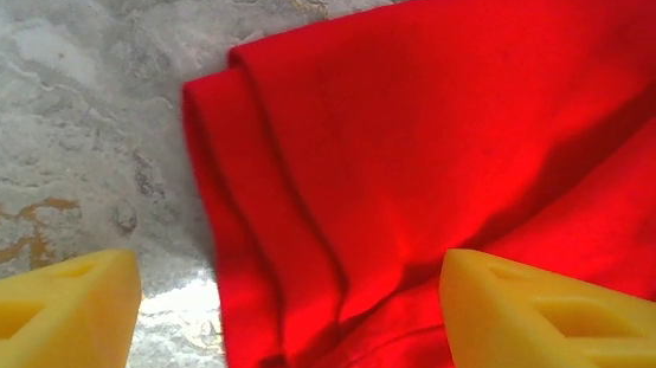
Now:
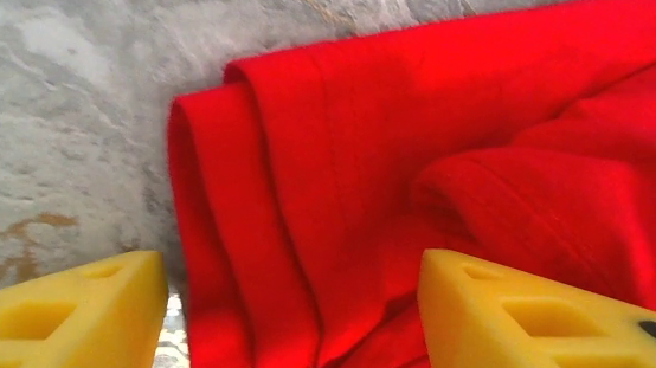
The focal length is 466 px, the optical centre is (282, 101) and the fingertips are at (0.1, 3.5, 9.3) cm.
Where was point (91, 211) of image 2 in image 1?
[90, 195]
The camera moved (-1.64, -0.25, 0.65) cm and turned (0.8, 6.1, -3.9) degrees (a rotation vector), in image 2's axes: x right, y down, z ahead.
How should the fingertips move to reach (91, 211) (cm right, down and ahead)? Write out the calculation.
Match in image 1: (90, 195)
Lens distortion: small
Without the rotation = (90, 195) rotated by (-0.8, -6.1, 3.9) degrees = (22, 191)
Parallax in x = 22 - 91 = -69 px
Pixels from centre = 22 - 282 = -260 px
Depth = (focal length × move right - pixels from centre × move ahead) / parallax = (466 × (-1.64) - (-260) × 0.65) / (-69) = (-764.24 - (-169)) / (-69) = -595.24 / (-69) = 8.6 cm
Right of the camera = (x - centre x) × depth / focal length = (91 - 282) × 8.6 / 466 = -3.5 cm
Down from the camera = (y - centre y) × depth / focal length = (211 - 101) × 8.6 / 466 = 2.0 cm
From the fingertips = (right, down, depth) - fingertips = (-3.5, 2.0, 8.6) - (0.1, 3.5, 9.3) = (-3.6, -1.5, -0.7) cm
Between the fingers? maybe
